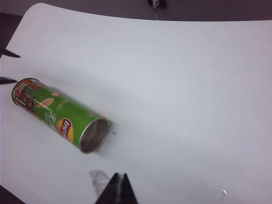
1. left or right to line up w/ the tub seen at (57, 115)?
left
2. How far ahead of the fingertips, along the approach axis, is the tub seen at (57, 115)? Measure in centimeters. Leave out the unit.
20.6
